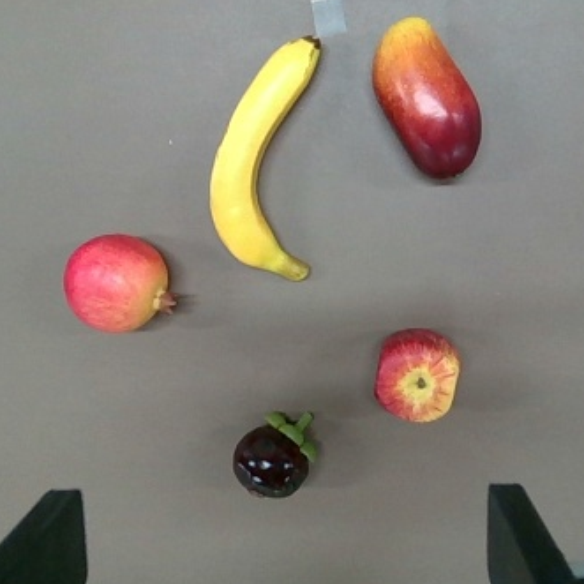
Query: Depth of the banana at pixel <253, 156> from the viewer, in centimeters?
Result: ~52 centimeters
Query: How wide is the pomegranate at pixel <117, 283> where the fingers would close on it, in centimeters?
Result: ~8 centimeters
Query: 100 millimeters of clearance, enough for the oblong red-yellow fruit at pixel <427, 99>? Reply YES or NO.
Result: YES
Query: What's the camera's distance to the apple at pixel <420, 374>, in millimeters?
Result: ~508 millimeters
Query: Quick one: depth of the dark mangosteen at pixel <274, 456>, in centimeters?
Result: ~54 centimeters
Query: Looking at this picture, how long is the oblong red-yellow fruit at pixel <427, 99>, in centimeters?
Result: ~11 centimeters
